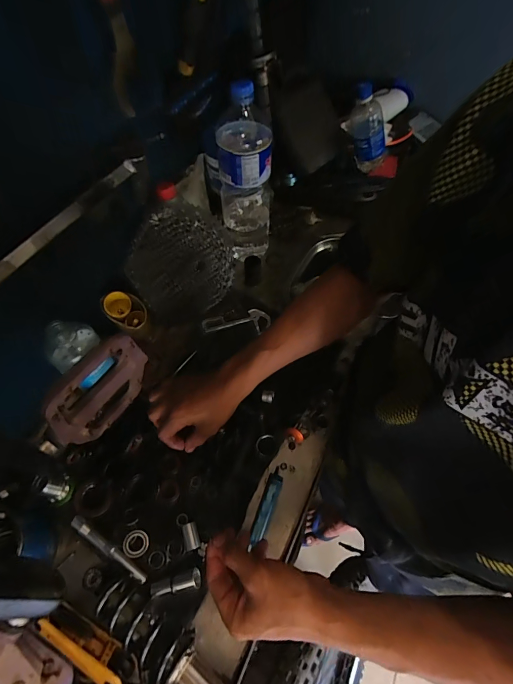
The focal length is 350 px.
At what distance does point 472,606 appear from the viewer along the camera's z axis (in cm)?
31.9

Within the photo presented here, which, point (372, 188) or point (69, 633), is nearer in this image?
point (69, 633)

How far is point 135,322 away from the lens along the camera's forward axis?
56.8cm

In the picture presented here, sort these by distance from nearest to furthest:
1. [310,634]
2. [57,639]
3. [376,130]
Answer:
[310,634]
[57,639]
[376,130]

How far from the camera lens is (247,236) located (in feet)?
2.30

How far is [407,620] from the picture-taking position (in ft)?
1.02

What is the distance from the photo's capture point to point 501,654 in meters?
0.28

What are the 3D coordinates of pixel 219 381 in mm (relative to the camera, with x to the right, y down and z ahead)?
(-51, 54, 474)

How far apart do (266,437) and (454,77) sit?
945 millimetres

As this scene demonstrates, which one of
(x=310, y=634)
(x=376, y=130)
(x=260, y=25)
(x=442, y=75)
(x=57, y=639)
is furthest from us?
(x=442, y=75)

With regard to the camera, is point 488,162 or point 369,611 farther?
point 369,611

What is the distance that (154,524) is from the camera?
18.99 inches

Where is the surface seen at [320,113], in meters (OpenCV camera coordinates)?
(0.151, -0.538, 0.819)

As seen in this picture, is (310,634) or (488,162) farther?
(310,634)

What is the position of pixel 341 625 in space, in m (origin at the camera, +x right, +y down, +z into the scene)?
(0.074, 0.245, 0.301)

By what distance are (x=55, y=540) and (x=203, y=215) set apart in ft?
1.78

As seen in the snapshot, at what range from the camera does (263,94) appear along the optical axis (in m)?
0.66

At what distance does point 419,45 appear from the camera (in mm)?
791

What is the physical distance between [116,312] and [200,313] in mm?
146

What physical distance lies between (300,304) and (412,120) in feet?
2.33

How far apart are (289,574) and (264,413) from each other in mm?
247

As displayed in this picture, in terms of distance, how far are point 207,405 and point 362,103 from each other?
0.63 meters

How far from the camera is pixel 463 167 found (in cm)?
22.2
